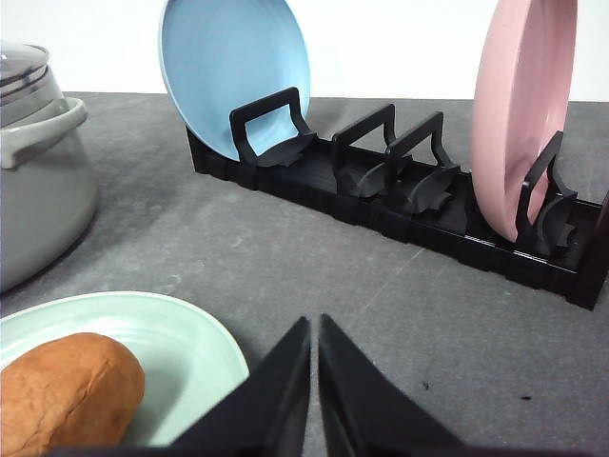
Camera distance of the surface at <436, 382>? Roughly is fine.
25 centimetres.
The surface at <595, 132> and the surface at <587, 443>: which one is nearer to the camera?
The surface at <587, 443>.
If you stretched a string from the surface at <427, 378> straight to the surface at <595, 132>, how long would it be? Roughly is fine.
46 centimetres.
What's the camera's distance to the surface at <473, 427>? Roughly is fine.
22 centimetres.
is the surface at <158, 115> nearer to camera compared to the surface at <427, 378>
No.
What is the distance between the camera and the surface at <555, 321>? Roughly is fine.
28 centimetres.
